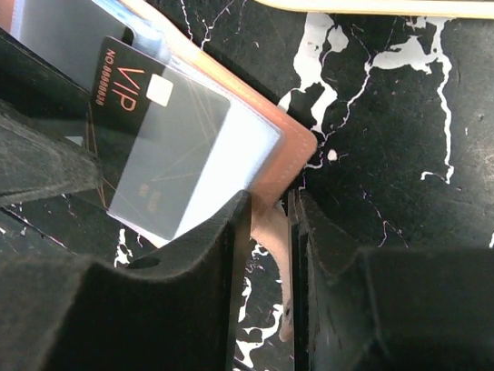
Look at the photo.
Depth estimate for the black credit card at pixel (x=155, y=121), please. 0.149 metres
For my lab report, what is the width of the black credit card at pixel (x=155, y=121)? 0.054 metres
